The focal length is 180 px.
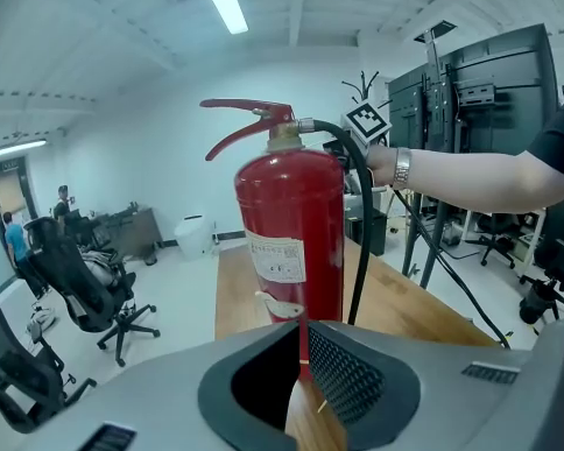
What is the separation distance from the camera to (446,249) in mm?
707

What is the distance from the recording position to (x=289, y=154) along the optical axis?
158 mm

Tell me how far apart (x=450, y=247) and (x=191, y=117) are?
311.8 cm

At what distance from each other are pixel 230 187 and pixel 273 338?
2614mm

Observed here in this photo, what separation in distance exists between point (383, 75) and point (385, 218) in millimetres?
2030

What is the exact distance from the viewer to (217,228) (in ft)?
8.986

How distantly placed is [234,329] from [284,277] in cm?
35.1

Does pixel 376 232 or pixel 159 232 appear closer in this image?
pixel 376 232

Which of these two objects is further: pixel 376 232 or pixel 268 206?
pixel 376 232

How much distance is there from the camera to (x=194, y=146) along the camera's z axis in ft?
7.549

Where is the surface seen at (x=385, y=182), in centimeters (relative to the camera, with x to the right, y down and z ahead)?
(17.3, -7.5, 26.3)

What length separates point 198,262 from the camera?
2285mm

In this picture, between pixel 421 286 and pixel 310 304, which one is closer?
pixel 310 304

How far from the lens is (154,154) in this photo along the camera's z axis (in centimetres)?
232.8

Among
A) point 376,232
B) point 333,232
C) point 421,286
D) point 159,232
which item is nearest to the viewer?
point 333,232

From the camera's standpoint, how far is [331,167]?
15.8 cm

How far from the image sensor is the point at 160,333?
4.099 ft

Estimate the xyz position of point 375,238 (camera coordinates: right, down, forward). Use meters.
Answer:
(0.955, 0.131, 1.635)

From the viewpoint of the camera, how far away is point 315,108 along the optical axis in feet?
6.906

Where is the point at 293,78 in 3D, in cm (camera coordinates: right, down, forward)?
(9.8, -197.7, 196.2)

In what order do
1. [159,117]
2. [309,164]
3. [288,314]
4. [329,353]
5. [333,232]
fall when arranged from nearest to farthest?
[329,353]
[309,164]
[333,232]
[288,314]
[159,117]

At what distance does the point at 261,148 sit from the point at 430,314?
246.0 centimetres
